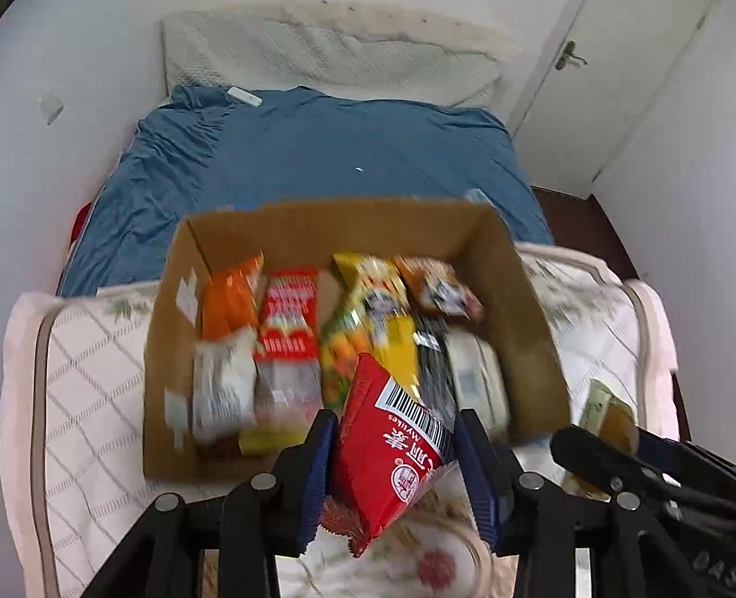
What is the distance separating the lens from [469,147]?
1.14m

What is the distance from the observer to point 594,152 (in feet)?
5.18

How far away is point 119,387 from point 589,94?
208.3 centimetres

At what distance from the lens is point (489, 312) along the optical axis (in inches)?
14.07

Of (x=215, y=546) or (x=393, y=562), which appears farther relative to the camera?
(x=393, y=562)

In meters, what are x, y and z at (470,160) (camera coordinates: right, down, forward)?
(0.357, -0.506, 1.099)

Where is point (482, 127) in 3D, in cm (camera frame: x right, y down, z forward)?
(46.2, -72.9, 122.5)

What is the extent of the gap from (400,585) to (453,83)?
1.60 m

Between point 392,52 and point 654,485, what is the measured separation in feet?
4.95

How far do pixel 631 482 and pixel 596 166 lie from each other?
2.29m

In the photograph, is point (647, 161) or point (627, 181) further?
point (627, 181)

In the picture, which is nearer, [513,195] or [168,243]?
[168,243]

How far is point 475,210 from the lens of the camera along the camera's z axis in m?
0.34

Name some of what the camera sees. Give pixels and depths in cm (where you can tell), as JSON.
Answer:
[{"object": "bed", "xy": [309, 148], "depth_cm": 102.9}, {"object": "red-and-white packet", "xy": [289, 312], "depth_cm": 33.1}, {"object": "red snack packet", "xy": [392, 448], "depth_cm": 9.6}, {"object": "pale tub", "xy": [476, 373], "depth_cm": 29.5}, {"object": "quilted mat", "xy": [91, 395]}, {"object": "orange packet", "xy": [231, 296], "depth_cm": 31.6}]

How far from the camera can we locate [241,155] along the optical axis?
97.5 cm

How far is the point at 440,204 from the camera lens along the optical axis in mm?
329

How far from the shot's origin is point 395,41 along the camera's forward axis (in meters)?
1.07

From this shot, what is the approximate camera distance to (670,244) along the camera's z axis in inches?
51.21
